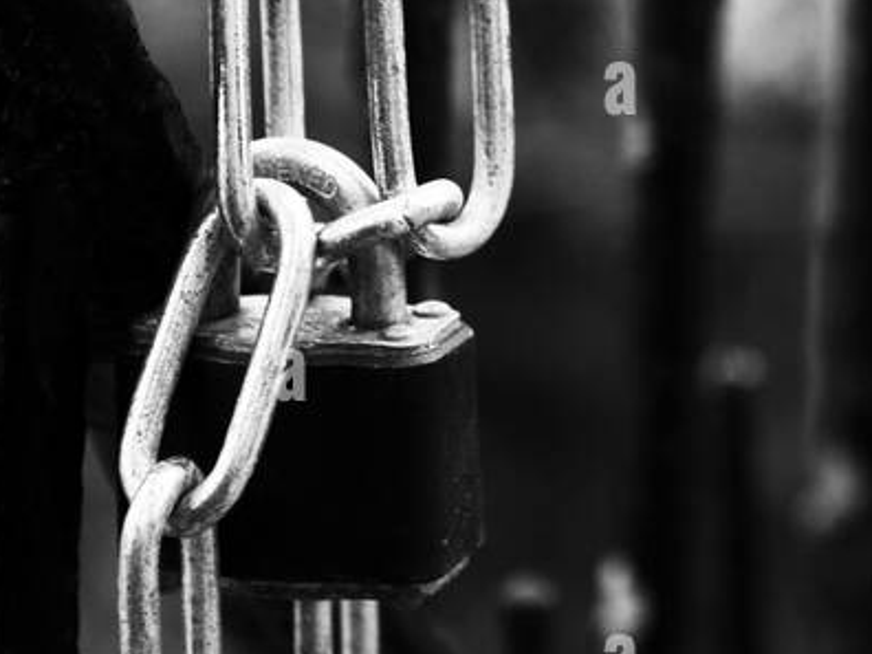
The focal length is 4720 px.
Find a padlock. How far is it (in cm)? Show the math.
Pixel: (344, 421)
Endpoints: (315, 142), (360, 595)
Size in the image = sqrt((360 - 315)**2 + (595 - 142)**2) = 455 px
Physical size ~ 7.0 cm
Distance = focal length * physical size / size in the image = 4720 * 7.0 / 455 = 72.6 cm
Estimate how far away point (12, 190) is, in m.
0.75
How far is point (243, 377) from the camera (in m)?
0.71
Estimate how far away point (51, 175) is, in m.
0.75
